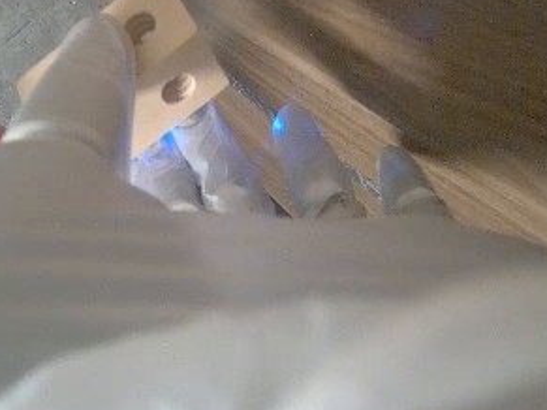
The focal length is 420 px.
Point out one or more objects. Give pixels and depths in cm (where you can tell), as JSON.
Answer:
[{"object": "others", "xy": [301, 166]}, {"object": "wooden block", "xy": [155, 61], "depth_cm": 13.7}]

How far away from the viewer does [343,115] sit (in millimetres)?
239

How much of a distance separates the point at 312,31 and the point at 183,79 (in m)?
0.083

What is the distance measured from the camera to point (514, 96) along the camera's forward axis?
13.4 centimetres

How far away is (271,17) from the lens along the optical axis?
229 mm

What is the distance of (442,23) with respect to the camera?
0.136 metres

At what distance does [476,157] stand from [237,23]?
0.570 feet

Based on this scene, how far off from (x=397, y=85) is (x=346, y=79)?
0.118 ft

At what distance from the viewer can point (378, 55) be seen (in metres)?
0.174

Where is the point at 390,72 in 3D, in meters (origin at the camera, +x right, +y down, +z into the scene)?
(0.048, -0.051, 0.177)

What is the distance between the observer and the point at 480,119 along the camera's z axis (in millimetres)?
152

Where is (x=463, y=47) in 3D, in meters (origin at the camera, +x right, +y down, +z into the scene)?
(0.060, -0.046, 0.136)

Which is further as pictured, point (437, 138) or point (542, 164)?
point (437, 138)

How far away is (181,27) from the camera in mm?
137

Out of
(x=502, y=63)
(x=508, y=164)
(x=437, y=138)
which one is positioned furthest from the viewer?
(x=437, y=138)

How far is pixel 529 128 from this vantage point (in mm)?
138

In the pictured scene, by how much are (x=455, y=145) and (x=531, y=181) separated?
0.031 metres
